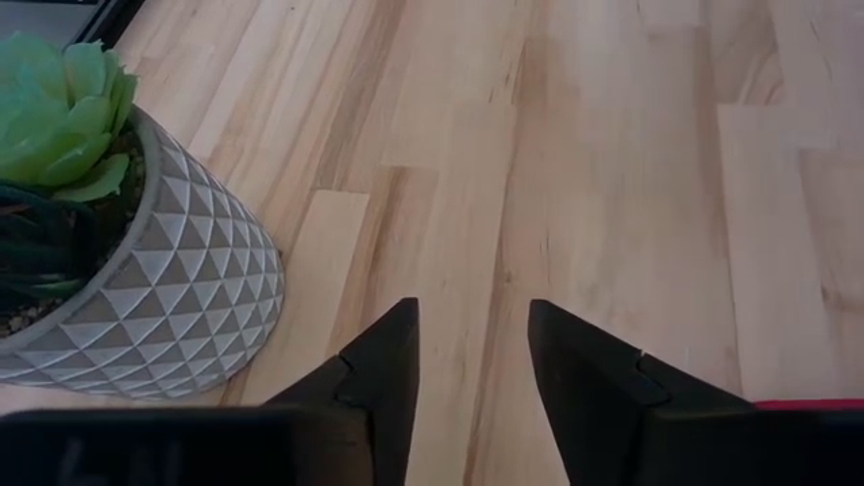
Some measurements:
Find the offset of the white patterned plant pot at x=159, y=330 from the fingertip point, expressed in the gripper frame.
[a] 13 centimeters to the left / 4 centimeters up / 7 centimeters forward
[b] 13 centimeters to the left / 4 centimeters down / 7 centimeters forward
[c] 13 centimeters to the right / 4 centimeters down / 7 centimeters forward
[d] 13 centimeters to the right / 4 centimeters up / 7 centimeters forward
b
